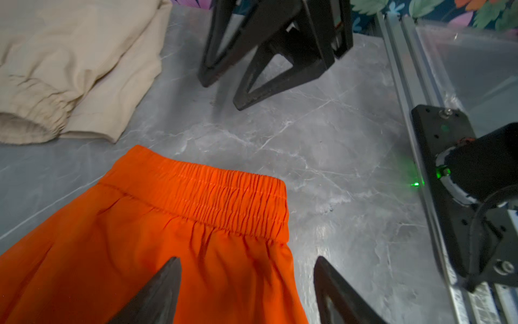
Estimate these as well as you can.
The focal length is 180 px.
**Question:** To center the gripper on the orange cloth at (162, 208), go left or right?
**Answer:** left

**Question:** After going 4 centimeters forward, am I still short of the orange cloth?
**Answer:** Yes.

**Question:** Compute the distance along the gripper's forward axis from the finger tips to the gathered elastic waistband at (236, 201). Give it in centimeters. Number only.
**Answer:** 6.1

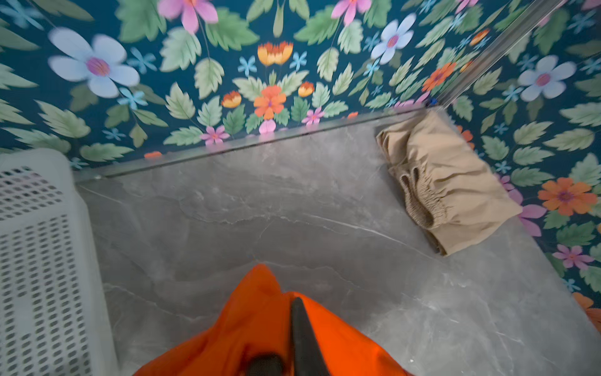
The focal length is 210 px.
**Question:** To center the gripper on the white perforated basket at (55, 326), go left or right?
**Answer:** left

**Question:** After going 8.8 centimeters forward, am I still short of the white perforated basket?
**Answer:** Yes.

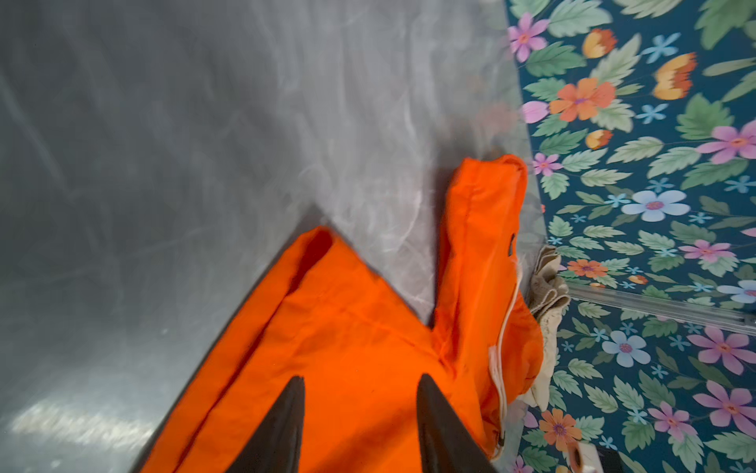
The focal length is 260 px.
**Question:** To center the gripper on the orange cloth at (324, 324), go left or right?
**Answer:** left

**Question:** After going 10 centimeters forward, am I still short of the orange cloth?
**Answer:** No.

